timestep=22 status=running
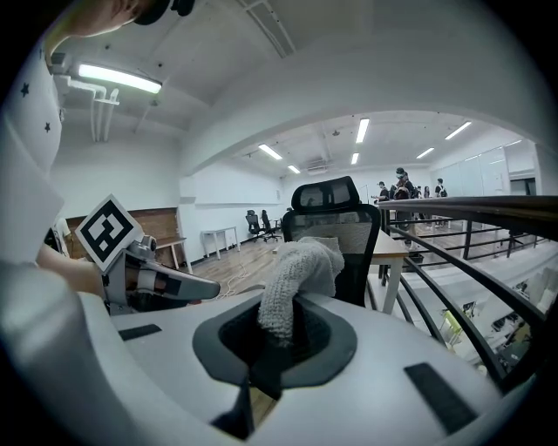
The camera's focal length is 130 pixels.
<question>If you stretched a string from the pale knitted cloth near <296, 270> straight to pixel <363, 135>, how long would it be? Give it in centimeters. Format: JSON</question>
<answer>{"estimate_cm": 408}</answer>
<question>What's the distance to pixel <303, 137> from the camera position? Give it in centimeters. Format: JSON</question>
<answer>{"estimate_cm": 377}</answer>
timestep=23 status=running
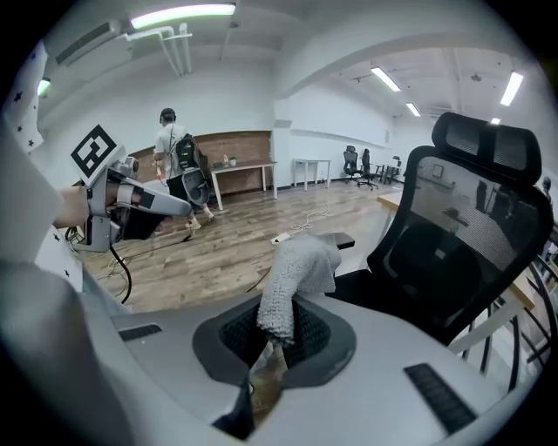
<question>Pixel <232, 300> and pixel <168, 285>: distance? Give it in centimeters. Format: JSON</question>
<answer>{"estimate_cm": 138}</answer>
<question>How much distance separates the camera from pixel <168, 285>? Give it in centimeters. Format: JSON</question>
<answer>{"estimate_cm": 92}</answer>
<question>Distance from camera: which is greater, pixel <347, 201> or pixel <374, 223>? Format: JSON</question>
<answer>{"estimate": "pixel <347, 201>"}</answer>
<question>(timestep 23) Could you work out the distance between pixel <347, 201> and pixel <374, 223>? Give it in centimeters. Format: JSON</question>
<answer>{"estimate_cm": 88}</answer>
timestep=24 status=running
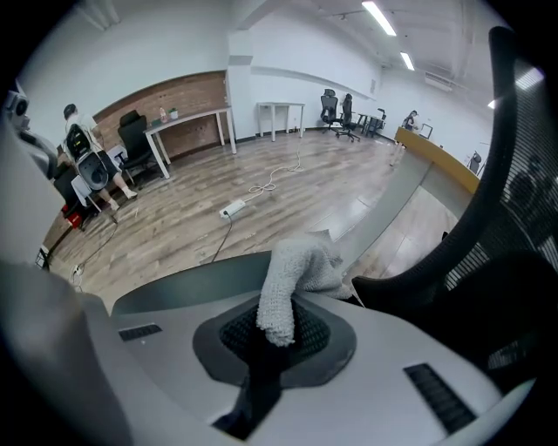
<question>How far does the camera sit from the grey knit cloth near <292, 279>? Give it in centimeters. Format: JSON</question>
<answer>{"estimate_cm": 10}</answer>
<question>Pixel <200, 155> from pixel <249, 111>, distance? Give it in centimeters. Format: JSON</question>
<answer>{"estimate_cm": 123}</answer>
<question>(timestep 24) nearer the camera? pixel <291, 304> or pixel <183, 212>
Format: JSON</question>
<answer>{"estimate": "pixel <291, 304>"}</answer>
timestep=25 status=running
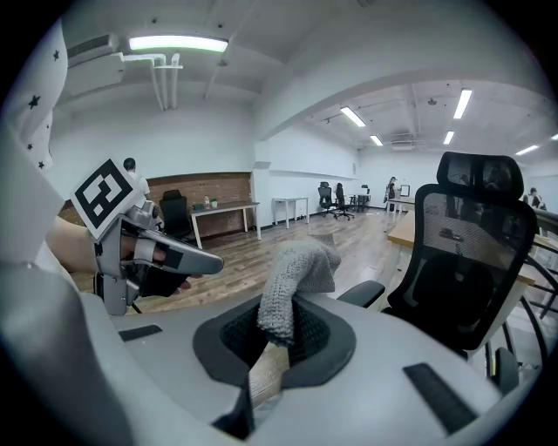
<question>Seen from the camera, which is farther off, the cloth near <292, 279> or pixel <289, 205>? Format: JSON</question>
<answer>{"estimate": "pixel <289, 205>"}</answer>
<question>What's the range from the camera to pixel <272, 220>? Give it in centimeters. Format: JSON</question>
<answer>{"estimate_cm": 337}</answer>
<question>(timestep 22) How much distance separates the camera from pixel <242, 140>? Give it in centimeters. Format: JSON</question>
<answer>{"estimate_cm": 169}</answer>
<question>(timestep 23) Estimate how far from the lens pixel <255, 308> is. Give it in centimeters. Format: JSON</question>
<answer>{"estimate_cm": 8}</answer>
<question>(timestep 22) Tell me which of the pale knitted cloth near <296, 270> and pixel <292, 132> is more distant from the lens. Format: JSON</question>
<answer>{"estimate": "pixel <292, 132>"}</answer>
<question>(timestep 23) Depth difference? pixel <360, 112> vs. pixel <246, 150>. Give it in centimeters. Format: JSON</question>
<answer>{"estimate_cm": 42}</answer>
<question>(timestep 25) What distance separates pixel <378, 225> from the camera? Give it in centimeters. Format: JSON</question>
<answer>{"estimate_cm": 305}</answer>
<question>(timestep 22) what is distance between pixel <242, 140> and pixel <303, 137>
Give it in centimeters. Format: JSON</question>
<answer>{"estimate_cm": 294}</answer>
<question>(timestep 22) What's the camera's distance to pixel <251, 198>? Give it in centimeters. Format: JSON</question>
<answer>{"estimate_cm": 494}</answer>
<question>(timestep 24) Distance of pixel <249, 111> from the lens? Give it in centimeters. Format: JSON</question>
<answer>{"estimate_cm": 201}</answer>
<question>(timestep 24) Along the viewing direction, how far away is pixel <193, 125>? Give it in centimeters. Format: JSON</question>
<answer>{"estimate_cm": 173}</answer>
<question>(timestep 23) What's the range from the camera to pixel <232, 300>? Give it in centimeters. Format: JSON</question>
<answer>{"estimate_cm": 8}</answer>
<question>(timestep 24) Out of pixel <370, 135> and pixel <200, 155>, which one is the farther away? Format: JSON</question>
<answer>{"estimate": "pixel <370, 135>"}</answer>
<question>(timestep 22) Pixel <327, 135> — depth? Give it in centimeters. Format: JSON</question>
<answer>{"estimate_cm": 371}</answer>
